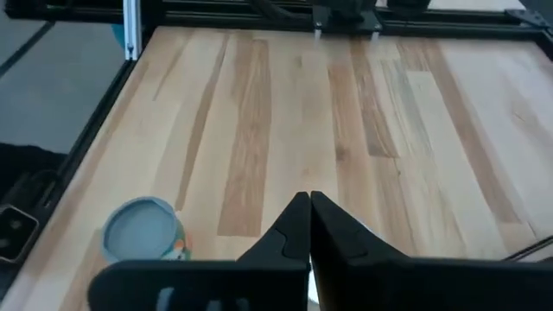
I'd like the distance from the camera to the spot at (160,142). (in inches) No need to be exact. 15 in
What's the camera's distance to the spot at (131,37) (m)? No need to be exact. 0.49 m
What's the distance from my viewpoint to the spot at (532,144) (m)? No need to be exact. 0.39 m
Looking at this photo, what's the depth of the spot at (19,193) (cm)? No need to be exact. 28 cm
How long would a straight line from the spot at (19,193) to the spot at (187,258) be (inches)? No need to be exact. 7 in
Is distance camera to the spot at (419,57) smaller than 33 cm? No
